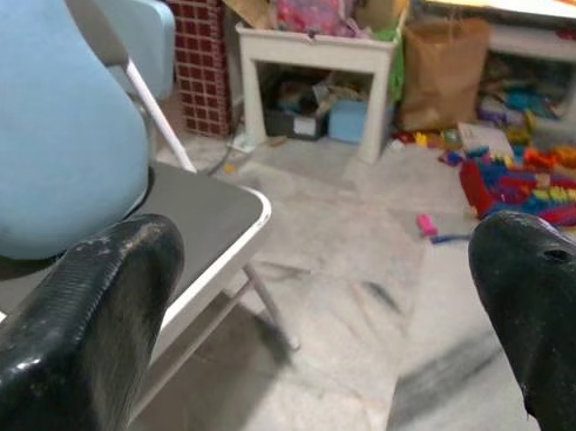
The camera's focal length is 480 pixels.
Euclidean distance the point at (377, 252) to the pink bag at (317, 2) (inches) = 28.7
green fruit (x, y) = Not visible.
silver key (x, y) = Not visible.
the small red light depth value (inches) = No small red light visible.
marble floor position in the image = (326, 332)
